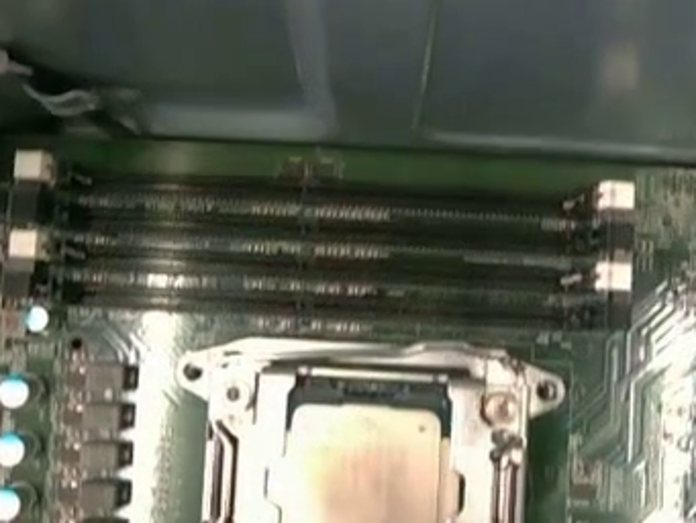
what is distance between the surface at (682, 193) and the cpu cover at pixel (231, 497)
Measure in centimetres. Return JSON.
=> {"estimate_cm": 14.5}
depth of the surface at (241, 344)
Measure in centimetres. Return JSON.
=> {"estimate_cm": 21.5}
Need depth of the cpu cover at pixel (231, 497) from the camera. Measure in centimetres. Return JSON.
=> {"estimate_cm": 20.5}
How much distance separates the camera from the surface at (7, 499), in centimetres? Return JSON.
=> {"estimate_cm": 20.3}
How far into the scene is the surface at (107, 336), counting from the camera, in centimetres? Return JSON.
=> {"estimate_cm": 21.7}
